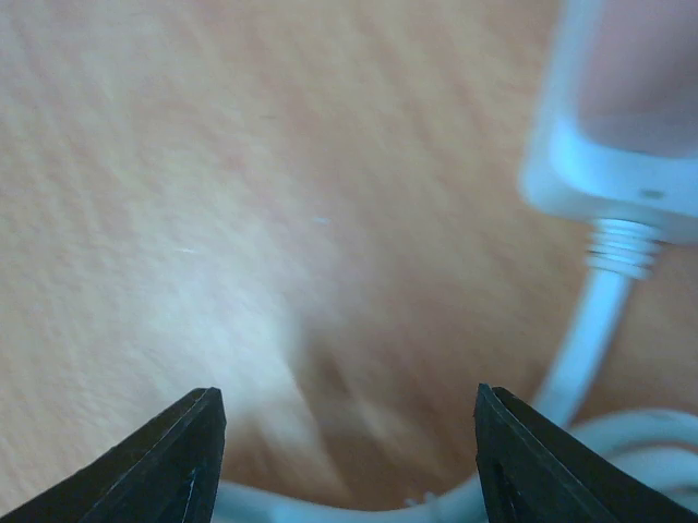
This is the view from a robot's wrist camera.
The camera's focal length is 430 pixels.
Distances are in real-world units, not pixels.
The direct distance between pixel (x=416, y=422) and pixel (x=123, y=366) works out to 9.1 centimetres.
In the depth comparison of pixel (x=155, y=197) and pixel (x=605, y=408), the closer one is pixel (x=605, y=408).
Depth comparison of pixel (x=123, y=366) and pixel (x=520, y=215): the farther is pixel (x=123, y=366).
The photo places pixel (x=622, y=398) at a depth of 10.9 centimetres.
